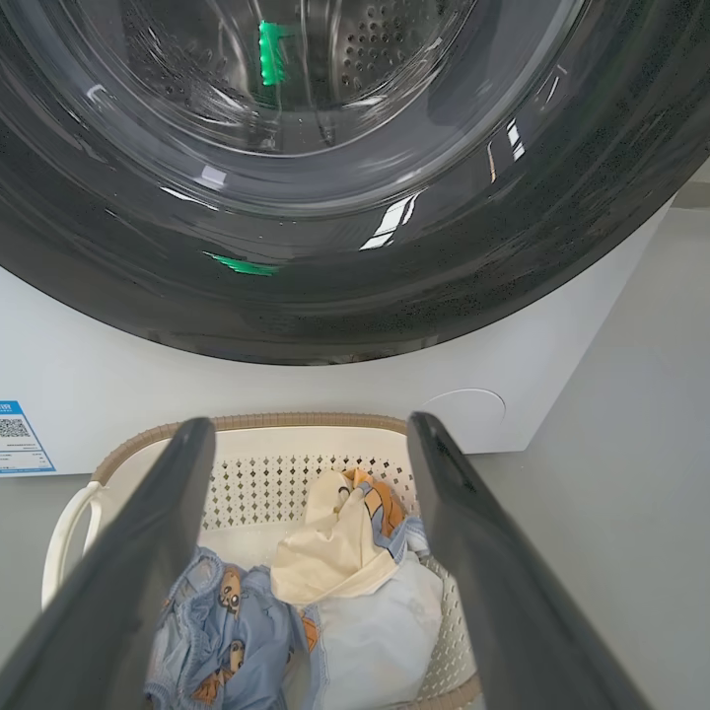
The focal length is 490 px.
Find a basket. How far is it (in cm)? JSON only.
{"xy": [280, 450], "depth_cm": 42.4}
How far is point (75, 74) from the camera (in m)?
0.259
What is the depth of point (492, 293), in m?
0.319
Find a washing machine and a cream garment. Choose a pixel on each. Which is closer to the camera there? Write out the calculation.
Washing machine: pixel (179, 208), depth ≈ 28.7 cm
Cream garment: pixel (332, 563), depth ≈ 35.0 cm
Compare the depths: 28.7 < 35.0
Closer: washing machine
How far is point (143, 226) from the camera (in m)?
0.278
